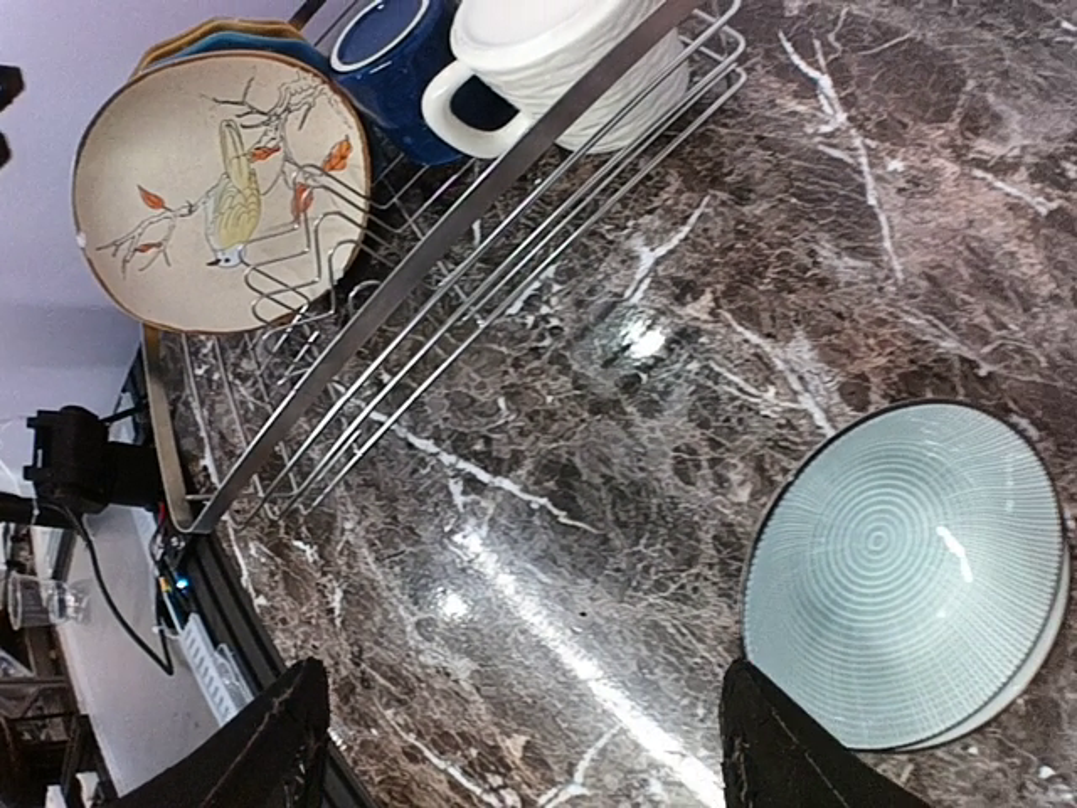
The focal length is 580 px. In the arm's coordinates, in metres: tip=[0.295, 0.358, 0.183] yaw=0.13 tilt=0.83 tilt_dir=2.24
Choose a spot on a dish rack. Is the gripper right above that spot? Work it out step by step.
Dish rack: at (312, 388)
Where the gripper would land: (714, 600)
Offset right in the picture ≈ -0.142 m
Offset up in the picture ≈ 0.093 m
Picture right, in the arm's axes = (cos(yaw), sin(yaw)) = (cos(0.13), sin(0.13)) = (0.992, 0.130)
Picture up, in the arm's axes = (-sin(yaw), cos(yaw)) = (-0.130, 0.992)
Move = offset right * picture right + offset up * picture up = -0.142 * (0.992, 0.130) + 0.093 * (-0.130, 0.992) = (-0.153, 0.074) m
Target = tip + move = (0.295, 0.358) + (-0.153, 0.074) = (0.142, 0.432) m
Distance to move = sqrt((-0.153)^2 + 0.074^2) = 0.170 m
Lined up (within 0.02 m)? 0.170 >= 0.02, so no
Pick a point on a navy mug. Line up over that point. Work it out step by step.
Navy mug: at (391, 51)
Where the gripper would land: (714, 600)
Offset right in the picture ≈ -0.107 m
Offset up in the picture ≈ 0.267 m
Picture right, in the arm's axes = (cos(yaw), sin(yaw)) = (cos(0.13), sin(0.13)) = (0.992, 0.130)
Picture up, in the arm's axes = (-sin(yaw), cos(yaw)) = (-0.130, 0.992)
Move = offset right * picture right + offset up * picture up = -0.107 * (0.992, 0.130) + 0.267 * (-0.130, 0.992) = (-0.141, 0.251) m
Target = tip + move = (0.295, 0.358) + (-0.141, 0.251) = (0.154, 0.609) m
Distance to move = sqrt((-0.141)^2 + 0.251^2) = 0.288 m
Already lined up (within 0.02 m)? 0.288 >= 0.02, so no
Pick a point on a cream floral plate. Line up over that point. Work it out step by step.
Cream floral plate: at (211, 167)
Where the gripper would land: (714, 600)
Offset right in the picture ≈ -0.243 m
Offset up in the picture ≈ 0.246 m
Picture right, in the arm's axes = (cos(yaw), sin(yaw)) = (cos(0.13), sin(0.13)) = (0.992, 0.130)
Picture up, in the arm's axes = (-sin(yaw), cos(yaw)) = (-0.130, 0.992)
Move = offset right * picture right + offset up * picture up = -0.243 * (0.992, 0.130) + 0.246 * (-0.130, 0.992) = (-0.273, 0.212) m
Target = tip + move = (0.295, 0.358) + (-0.273, 0.212) = (0.022, 0.570) m
Distance to move = sqrt((-0.273)^2 + 0.212^2) = 0.346 m
Already lined up (within 0.02 m)? 0.346 >= 0.02, so no
